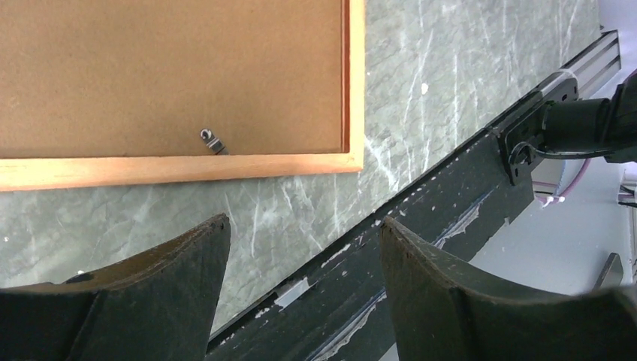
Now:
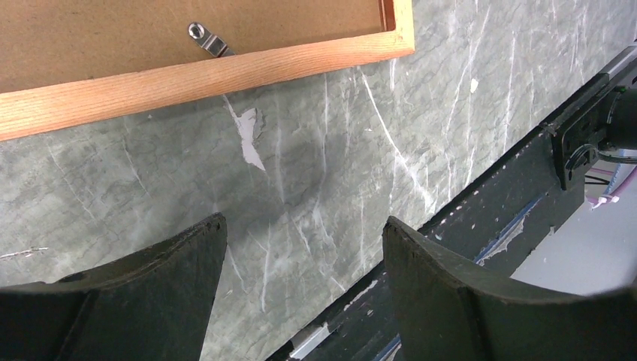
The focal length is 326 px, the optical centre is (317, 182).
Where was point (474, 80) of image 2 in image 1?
[424, 84]
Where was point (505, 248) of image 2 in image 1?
[463, 230]
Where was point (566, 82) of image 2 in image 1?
[505, 94]
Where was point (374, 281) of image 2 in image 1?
[347, 245]
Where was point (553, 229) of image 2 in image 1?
[507, 221]
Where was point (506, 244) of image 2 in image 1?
[464, 227]
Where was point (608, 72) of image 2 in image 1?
[541, 90]
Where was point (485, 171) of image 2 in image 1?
[440, 161]
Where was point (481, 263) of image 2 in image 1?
[443, 242]
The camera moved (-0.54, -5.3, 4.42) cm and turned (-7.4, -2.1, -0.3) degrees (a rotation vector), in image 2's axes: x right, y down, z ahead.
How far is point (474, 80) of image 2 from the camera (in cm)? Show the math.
Match in image 1: (424, 84)
Lens distortion: small
Corrected for the turn = (424, 84) rotated by (7.4, 2.1, 0.3) degrees = (444, 35)
Shift in y = 35 − 80 = -45 px
Pixels from centre = 35 − 182 = -147 px
Depth = (focal length × move down − pixels from centre × move ahead) ÷ shift = (326 × (-5.3) − (-147) × 4.42) ÷ (-45) = (-1727.8 − (-649.74)) ÷ (-45) = -1078.06 ÷ (-45) = 24.0 cm
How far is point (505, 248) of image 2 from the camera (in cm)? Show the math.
Match in image 1: (463, 230)
Lens distortion: small
Corrected for the turn = (463, 230) rotated by (7.4, 2.1, 0.3) degrees = (476, 189)
Shift in y = 189 − 248 = -59 px
Pixels from centre = 189 − 182 = 7 px
Depth = (focal length × move down − pixels from centre × move ahead) ÷ shift = (326 × (-5.3) − 7 × 4.42) ÷ (-59) = (-1727.8 − 30.94) ÷ (-59) = -1758.74 ÷ (-59) = 29.8 cm
